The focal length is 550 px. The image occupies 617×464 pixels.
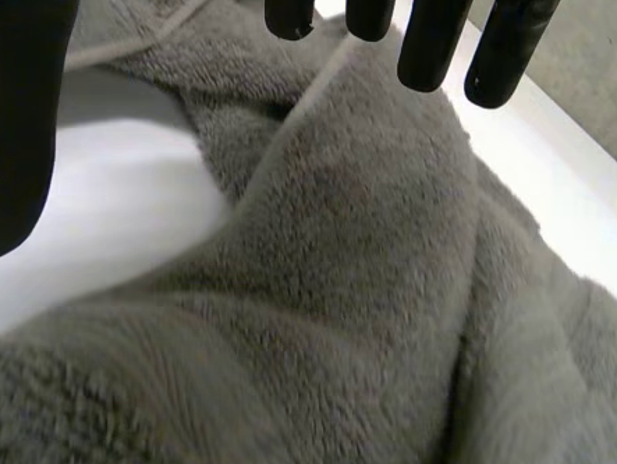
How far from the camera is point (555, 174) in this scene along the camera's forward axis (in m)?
0.505

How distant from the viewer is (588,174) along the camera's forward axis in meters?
0.551

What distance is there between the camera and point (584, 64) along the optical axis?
2.113ft

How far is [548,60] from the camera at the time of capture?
671mm

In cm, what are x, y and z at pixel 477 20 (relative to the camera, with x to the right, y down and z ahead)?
(22.5, -28.3, 72.3)

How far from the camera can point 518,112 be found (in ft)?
1.868

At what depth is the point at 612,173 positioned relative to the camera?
59.2cm

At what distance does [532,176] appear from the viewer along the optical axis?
47.7 cm

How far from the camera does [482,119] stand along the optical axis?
50.7 centimetres

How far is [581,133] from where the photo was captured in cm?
63.6
